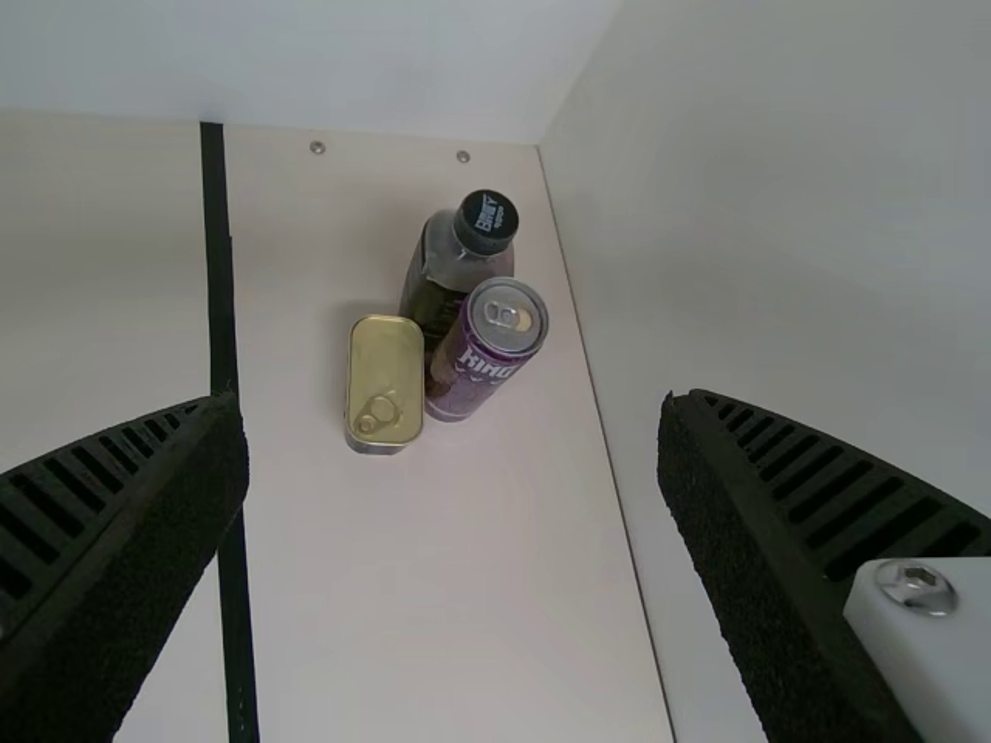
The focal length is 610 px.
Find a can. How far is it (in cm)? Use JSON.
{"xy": [497, 333], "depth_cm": 37.5}
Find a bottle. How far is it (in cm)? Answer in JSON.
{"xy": [466, 240], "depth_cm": 38.9}
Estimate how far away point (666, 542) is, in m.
0.481
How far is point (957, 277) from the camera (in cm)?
27.5
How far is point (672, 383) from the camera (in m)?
0.465
